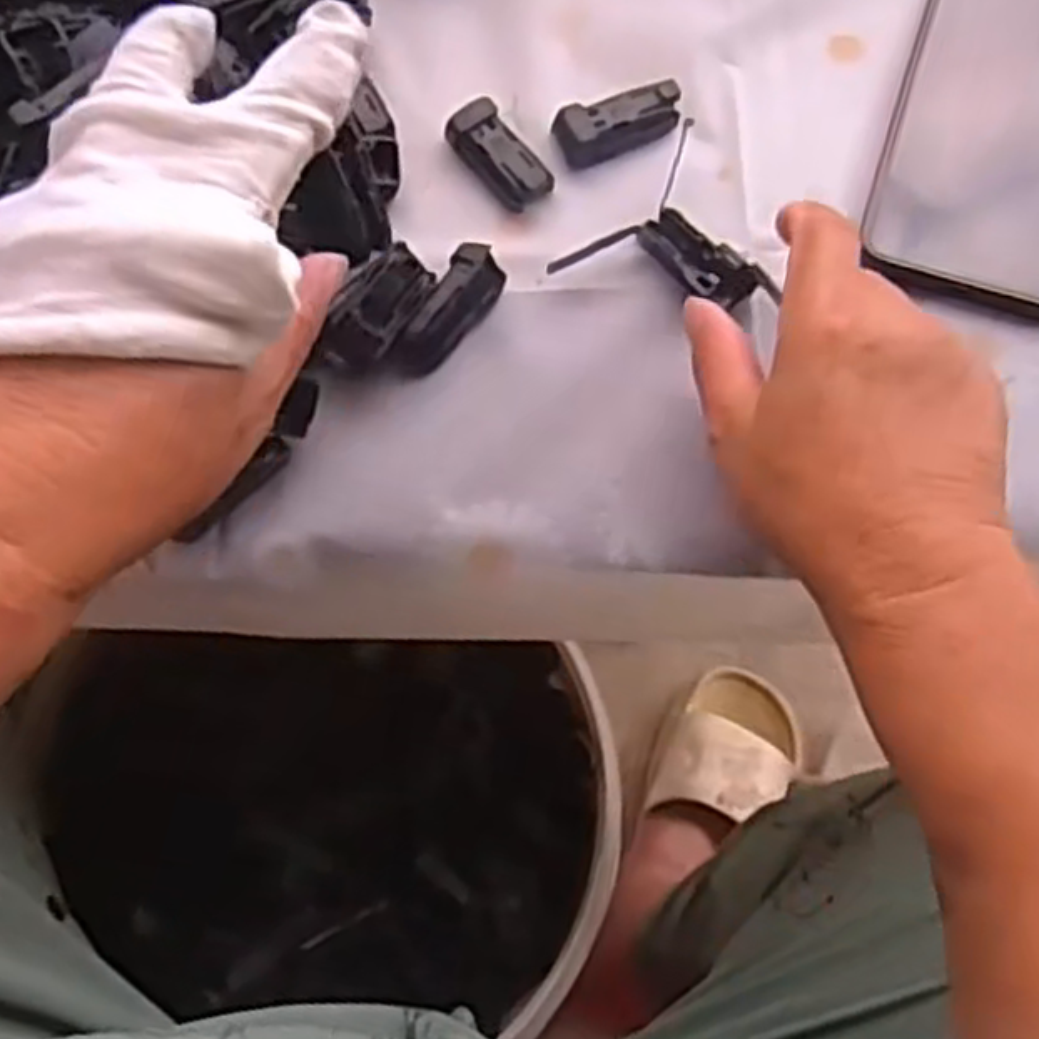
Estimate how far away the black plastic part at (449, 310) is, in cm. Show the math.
Endpoints: (490, 246), (406, 377)
Physical size ≈ 5.5 cm
Apparent size = √((490 − 406)² + (377 − 246)²) = 156 px
Focal length ≈ 1120 px
Depth = focal length × physical size / apparent size = 1120 × 5.5 / 156 = 39.5 cm
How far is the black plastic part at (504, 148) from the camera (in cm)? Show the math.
Endpoints: (459, 108), (536, 203)
Physical size ≈ 4.6 cm
Apparent size = √((536 − 459)² + (203 − 108)²) = 122 px
Depth = focal length × physical size / apparent size = 1120 × 4.6 / 122 = 42.2 cm
